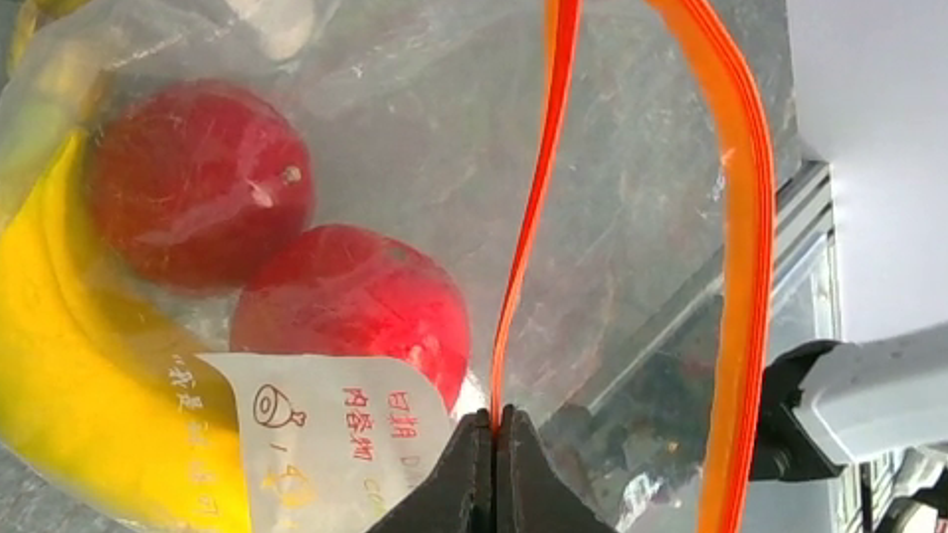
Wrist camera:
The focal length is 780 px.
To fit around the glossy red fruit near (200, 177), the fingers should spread 7 centimeters.
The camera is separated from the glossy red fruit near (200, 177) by 24 centimeters.
